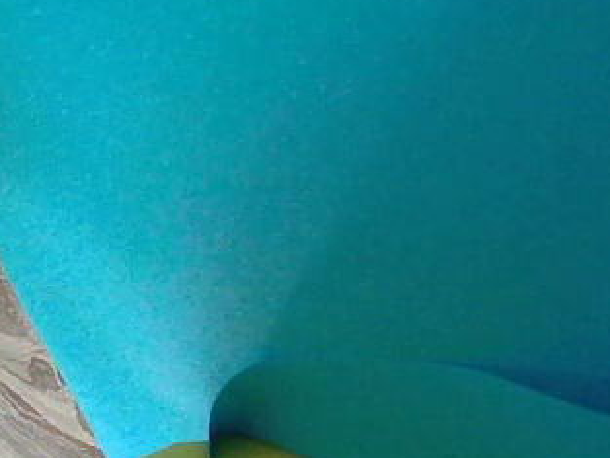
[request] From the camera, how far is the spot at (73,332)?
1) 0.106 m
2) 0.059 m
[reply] 1
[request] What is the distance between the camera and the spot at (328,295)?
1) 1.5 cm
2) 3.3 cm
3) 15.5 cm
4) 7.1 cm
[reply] 4
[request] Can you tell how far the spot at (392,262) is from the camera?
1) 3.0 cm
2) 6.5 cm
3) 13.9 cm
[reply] 2
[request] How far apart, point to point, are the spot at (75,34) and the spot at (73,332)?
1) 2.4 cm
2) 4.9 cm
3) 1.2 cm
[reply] 2
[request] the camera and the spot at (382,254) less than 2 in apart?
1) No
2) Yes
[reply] 1
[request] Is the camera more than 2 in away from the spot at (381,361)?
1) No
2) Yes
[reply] 2
